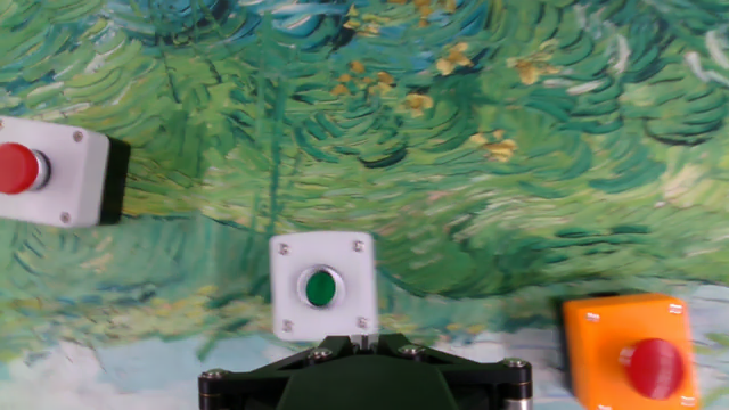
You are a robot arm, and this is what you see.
Width-wise, the green button at x=320, y=285 comes in at 20 millimeters.
distance from the green button at x=320, y=285 to the orange box at x=608, y=322 is roughly 204 millimeters
